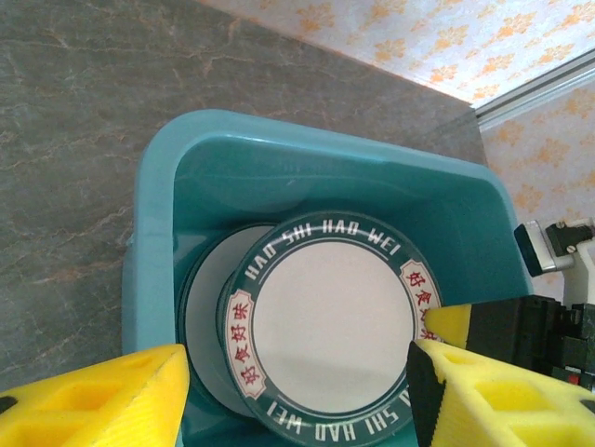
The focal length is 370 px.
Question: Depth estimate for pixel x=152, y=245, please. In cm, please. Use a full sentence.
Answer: From where the picture was taken, pixel x=152, y=245 is about 15.1 centimetres away.

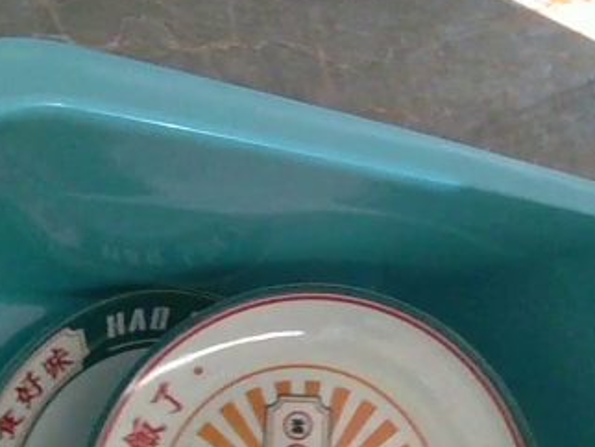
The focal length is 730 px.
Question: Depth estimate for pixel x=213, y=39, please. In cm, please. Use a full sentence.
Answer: From where the picture was taken, pixel x=213, y=39 is about 41.7 centimetres away.

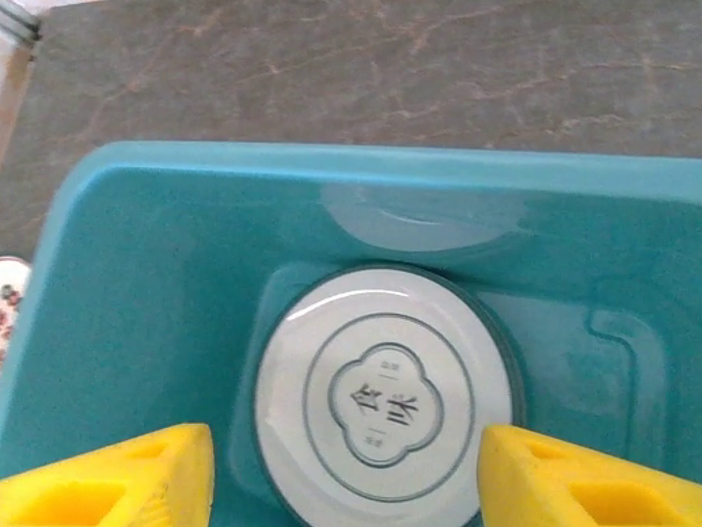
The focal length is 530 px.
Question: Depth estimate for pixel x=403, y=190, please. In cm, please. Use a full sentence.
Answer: From where the picture was taken, pixel x=403, y=190 is about 20.7 centimetres away.

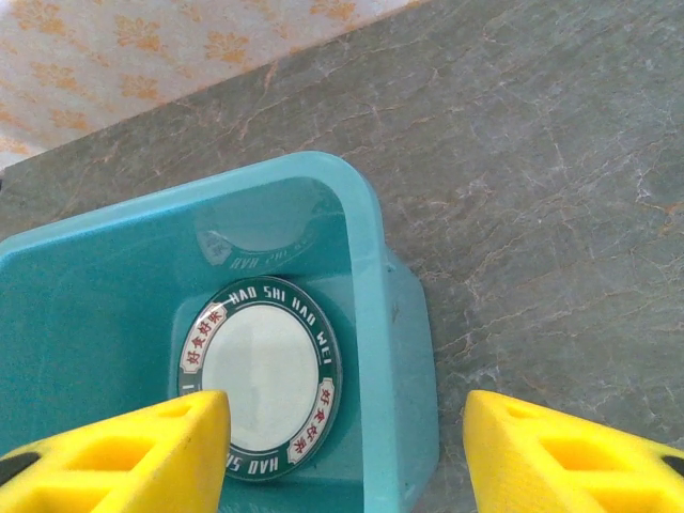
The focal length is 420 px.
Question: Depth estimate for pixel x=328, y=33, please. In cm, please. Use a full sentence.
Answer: From where the picture was taken, pixel x=328, y=33 is about 46.9 centimetres away.

